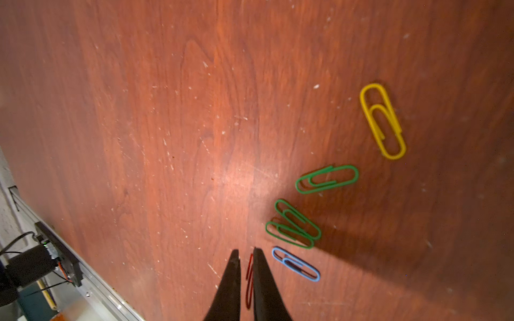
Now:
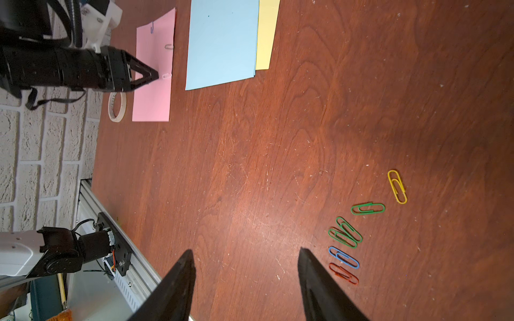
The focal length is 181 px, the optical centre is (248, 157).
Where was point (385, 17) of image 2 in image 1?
out of view
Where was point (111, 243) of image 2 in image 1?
[53, 256]
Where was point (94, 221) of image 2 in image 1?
[34, 233]
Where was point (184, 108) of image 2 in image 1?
[40, 59]
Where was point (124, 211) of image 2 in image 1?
[54, 218]
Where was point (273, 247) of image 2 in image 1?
[202, 251]
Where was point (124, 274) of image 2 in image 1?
[79, 285]
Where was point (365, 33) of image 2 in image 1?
out of view
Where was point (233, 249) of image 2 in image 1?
[161, 254]
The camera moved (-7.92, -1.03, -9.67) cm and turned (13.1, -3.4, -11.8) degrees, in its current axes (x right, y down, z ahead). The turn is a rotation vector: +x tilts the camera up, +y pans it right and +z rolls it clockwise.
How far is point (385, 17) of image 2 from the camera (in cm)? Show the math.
In image 1: out of view, so can't triangulate
Estimated depth ≈ 17.0 cm
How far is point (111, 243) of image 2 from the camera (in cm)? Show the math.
In image 1: (53, 256)
Lens distortion: small, but non-square pixels can throw off triangulation
Estimated depth ≈ 45.2 cm
